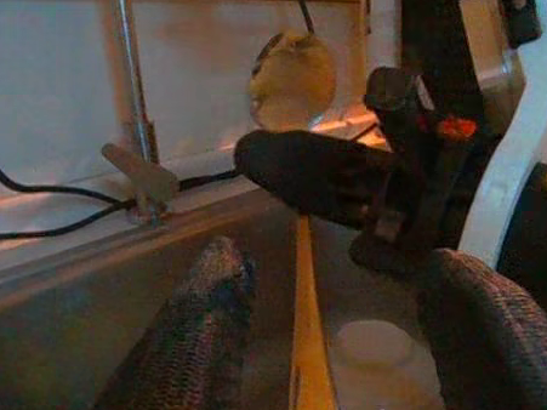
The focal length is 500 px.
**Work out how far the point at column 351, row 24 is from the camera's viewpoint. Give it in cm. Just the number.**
66.1

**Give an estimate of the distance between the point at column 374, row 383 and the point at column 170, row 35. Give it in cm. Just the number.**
38.6

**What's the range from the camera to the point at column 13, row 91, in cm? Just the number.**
41.6

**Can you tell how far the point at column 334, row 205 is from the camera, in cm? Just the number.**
17.6

